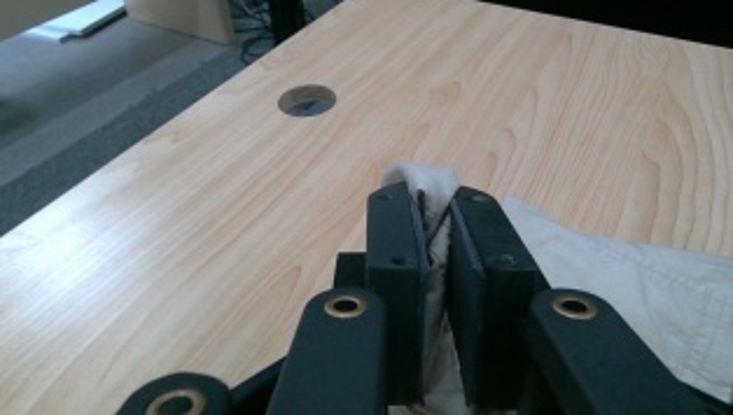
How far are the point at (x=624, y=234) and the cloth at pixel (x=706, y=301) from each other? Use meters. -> They're about 0.073 meters apart.
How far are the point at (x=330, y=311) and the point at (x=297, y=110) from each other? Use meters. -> They're about 0.364 meters apart.
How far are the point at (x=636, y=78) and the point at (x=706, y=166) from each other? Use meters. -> They're about 0.120 meters apart.
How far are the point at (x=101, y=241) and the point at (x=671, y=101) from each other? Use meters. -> They're about 0.435 meters apart.
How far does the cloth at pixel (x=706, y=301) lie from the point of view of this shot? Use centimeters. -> The cloth at pixel (x=706, y=301) sits about 23.6 centimeters away.
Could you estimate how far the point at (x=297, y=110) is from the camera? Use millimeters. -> 420 millimeters or so.
